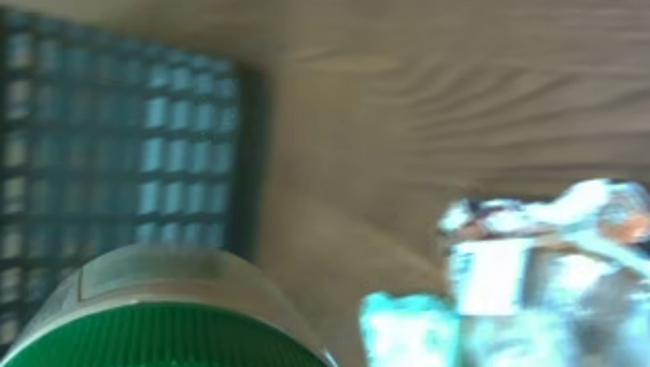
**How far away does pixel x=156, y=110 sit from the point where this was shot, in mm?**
549 mm

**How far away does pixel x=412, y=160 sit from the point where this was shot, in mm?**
478 mm

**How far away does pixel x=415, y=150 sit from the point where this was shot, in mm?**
477 mm

